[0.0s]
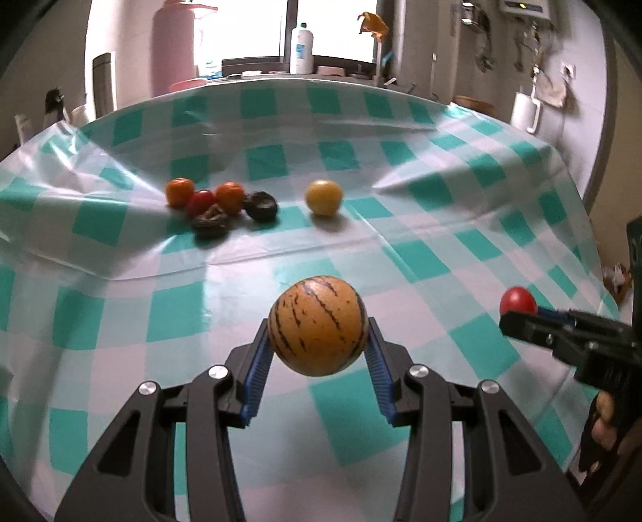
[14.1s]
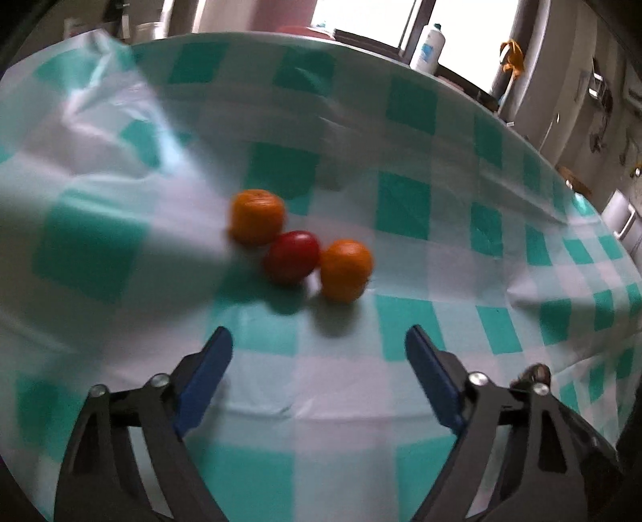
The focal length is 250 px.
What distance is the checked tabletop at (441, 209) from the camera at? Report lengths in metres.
0.220 meters or so.
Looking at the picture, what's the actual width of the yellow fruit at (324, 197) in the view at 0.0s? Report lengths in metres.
Best guess: 0.044 meters.
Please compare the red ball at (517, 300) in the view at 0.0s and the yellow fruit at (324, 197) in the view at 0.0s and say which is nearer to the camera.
That would be the red ball.
